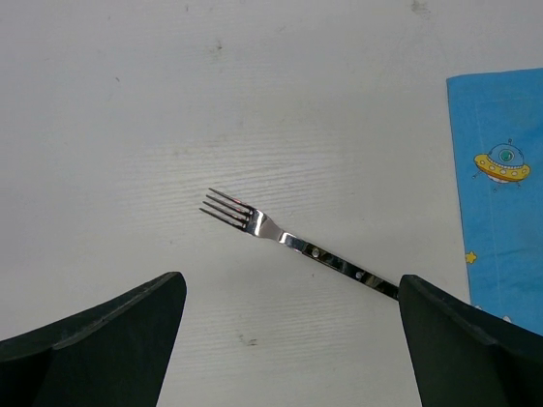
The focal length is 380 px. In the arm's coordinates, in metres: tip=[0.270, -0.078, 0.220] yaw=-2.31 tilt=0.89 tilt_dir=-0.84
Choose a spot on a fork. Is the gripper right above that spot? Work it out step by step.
Fork: at (291, 236)
Spot straight below the gripper: (274, 256)
Gap right in the image ≈ 0.016 m
Gap up in the image ≈ 0.018 m
Image right, in the arm's axes = (cos(yaw), sin(yaw)) = (cos(-2.31), sin(-2.31)) = (-0.674, -0.739)
Image up, in the arm's axes = (-sin(yaw), cos(yaw)) = (0.739, -0.674)
Move = gap right * image right + gap up * image up = 0.016 * (-0.674, -0.739) + 0.018 * (0.739, -0.674) = (0.003, -0.024) m
Goal = tip + move = (0.270, -0.078) + (0.003, -0.024) = (0.273, -0.102) m
Distance to move = sqrt(0.003^2 + (-0.024)^2) = 0.024 m
Lined up (within 0.02 m)? 0.024 >= 0.02, so no
